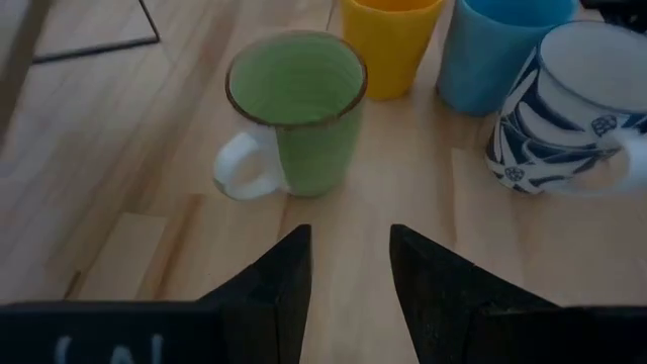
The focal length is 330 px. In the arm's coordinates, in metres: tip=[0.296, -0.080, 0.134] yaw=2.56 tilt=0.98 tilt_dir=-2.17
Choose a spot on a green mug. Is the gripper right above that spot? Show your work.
Green mug: at (298, 109)
Where the gripper would land: (338, 332)
Error right in the image ~ -0.030 m
Error up in the image ~ 0.146 m
Image right, in the arm's axes = (cos(yaw), sin(yaw)) = (cos(2.56), sin(2.56)) = (-0.836, 0.549)
Image up, in the arm's axes = (-sin(yaw), cos(yaw)) = (-0.549, -0.836)
Move = error right * image right + error up * image up = -0.030 * (-0.836, 0.549) + 0.146 * (-0.549, -0.836) = (-0.055, -0.139) m
Goal = tip + move = (0.296, -0.080) + (-0.055, -0.139) = (0.241, -0.219) m
Length of the move = sqrt((-0.055)**2 + (-0.139)**2) = 0.149 m
Lined up (within 0.02 m)? 0.149 >= 0.02, so no
